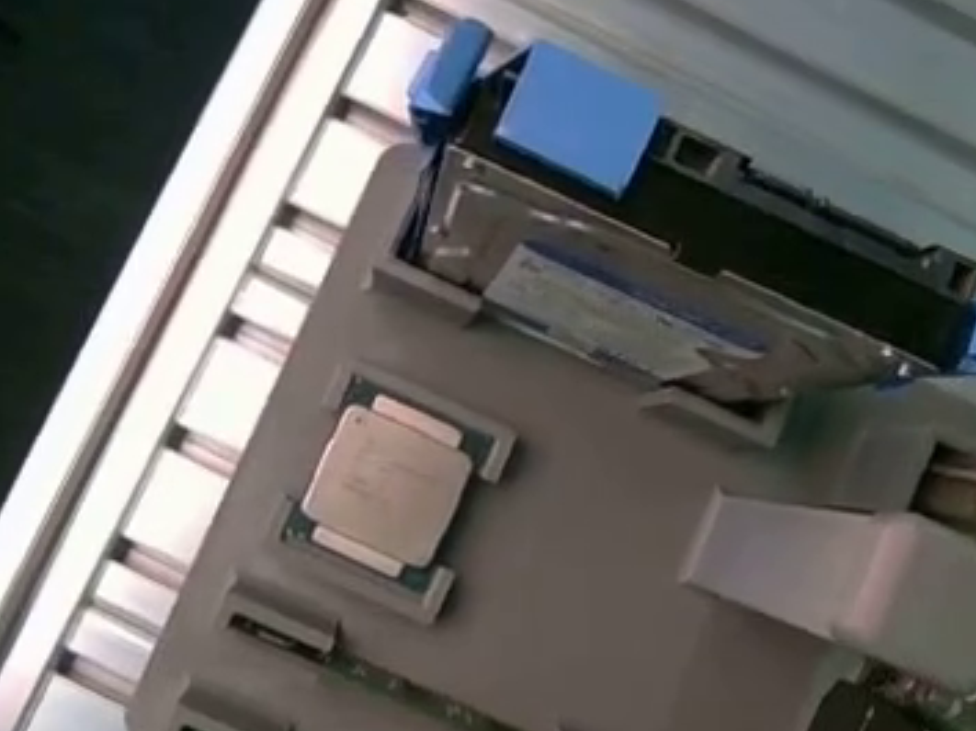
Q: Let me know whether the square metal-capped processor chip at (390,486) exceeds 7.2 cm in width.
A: No
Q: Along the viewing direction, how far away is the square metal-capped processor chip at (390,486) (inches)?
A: Somewhere near 12.9 in.
